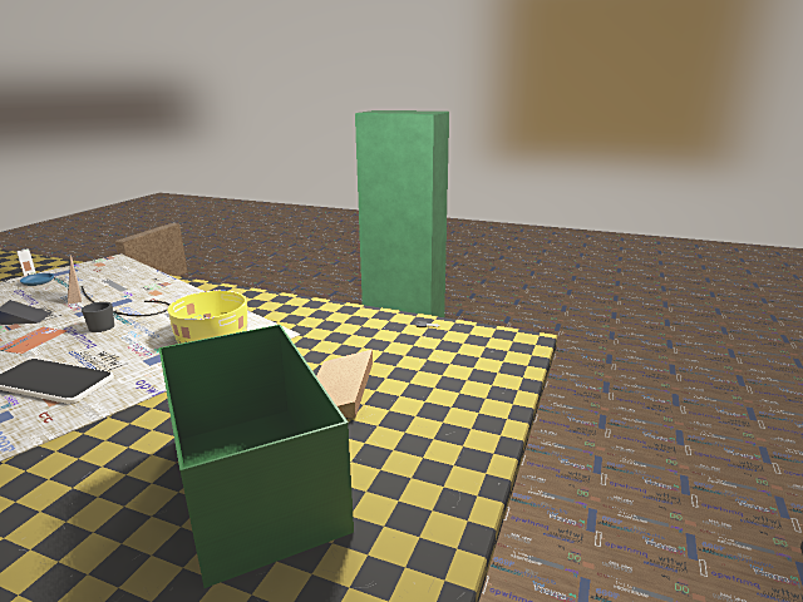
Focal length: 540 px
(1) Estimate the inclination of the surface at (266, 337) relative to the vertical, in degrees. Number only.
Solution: 0
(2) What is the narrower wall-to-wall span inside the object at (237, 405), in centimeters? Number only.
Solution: 13
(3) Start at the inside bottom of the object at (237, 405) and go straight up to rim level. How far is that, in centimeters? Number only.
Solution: 12
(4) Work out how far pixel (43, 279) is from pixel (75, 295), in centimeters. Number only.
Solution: 19
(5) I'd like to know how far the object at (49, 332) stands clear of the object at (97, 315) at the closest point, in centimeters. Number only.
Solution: 3
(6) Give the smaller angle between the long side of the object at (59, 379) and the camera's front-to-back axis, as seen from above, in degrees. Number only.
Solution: 72
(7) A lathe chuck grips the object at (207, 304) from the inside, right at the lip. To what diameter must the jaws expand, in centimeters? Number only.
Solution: 12
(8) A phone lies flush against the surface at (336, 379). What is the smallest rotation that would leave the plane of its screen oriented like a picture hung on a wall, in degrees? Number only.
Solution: 72
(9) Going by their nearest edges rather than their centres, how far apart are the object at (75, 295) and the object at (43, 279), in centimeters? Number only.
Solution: 10
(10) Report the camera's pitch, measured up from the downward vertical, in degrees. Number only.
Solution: 67
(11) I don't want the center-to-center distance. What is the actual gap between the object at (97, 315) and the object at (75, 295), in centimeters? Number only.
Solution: 13
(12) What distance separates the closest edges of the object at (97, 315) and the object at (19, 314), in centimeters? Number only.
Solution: 10
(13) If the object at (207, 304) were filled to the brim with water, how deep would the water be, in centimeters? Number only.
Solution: 5
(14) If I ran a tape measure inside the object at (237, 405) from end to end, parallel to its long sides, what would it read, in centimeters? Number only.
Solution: 22
